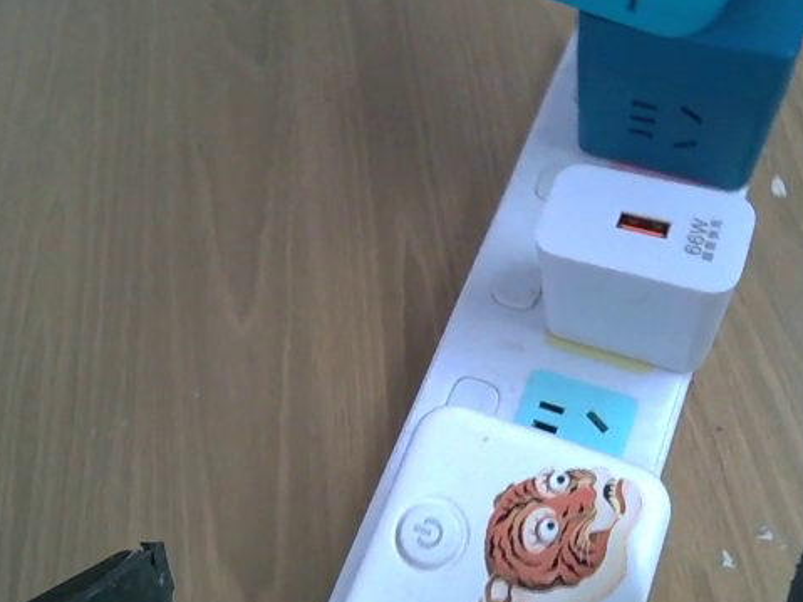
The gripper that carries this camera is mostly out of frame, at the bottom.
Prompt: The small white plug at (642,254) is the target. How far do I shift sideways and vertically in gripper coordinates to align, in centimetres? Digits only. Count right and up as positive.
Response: [4.1, 2.5]

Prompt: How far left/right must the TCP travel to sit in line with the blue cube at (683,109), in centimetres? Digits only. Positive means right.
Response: 6.1

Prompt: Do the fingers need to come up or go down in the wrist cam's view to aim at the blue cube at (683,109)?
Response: up

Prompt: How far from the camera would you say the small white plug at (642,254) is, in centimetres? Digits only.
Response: 15.8

